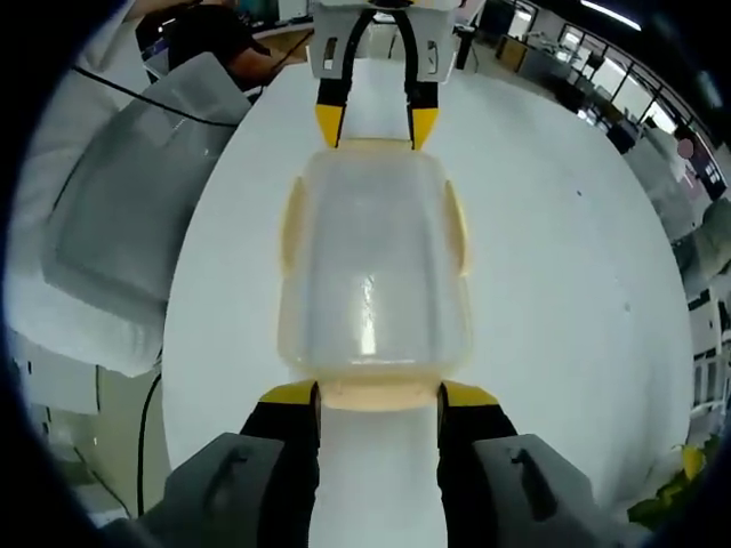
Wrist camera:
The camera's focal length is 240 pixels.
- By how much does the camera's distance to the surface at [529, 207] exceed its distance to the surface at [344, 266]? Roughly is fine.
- approx. 0.05 m
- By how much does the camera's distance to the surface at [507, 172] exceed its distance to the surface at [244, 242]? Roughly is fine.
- approx. 0.06 m
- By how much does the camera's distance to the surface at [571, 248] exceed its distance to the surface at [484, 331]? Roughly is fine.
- approx. 0.05 m
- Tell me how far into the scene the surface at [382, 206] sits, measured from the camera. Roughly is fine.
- approx. 0.23 m
